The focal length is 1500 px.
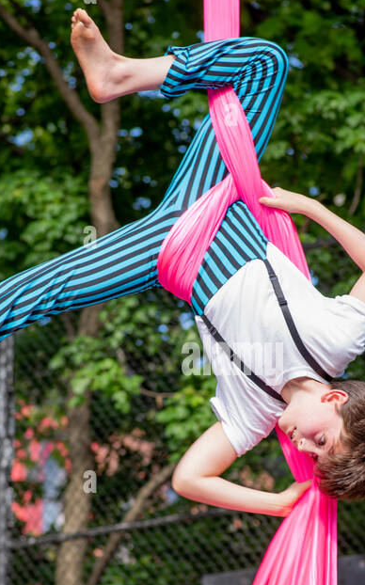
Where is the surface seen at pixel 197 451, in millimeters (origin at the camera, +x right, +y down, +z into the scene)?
(38, 421, 3953)

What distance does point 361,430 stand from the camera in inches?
148

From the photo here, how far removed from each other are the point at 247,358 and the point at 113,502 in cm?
516

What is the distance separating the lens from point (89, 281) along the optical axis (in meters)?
4.09

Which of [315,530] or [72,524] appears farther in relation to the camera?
[72,524]

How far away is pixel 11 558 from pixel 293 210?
4717mm

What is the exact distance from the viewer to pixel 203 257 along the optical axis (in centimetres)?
399

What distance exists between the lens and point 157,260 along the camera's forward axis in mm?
4073

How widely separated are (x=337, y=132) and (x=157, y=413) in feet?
6.66

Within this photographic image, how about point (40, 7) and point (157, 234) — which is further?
point (40, 7)

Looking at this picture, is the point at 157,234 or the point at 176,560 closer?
the point at 157,234

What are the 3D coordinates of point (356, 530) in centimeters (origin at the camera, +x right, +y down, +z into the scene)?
(98, 135, 843)

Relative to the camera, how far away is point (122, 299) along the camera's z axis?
8.24 metres

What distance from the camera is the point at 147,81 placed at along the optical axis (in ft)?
13.7

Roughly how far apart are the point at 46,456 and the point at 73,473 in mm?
267

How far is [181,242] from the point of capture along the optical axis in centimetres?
400

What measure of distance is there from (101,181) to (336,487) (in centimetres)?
606

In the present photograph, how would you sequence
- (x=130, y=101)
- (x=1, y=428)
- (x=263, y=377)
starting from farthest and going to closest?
(x=130, y=101)
(x=1, y=428)
(x=263, y=377)

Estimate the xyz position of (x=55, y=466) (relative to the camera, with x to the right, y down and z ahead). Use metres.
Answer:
(-0.76, 1.05, 8.98)

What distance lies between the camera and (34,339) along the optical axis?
8.74 metres

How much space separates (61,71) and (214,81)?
256 inches

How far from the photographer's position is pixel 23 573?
915 centimetres

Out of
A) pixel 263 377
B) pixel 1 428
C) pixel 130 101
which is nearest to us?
pixel 263 377
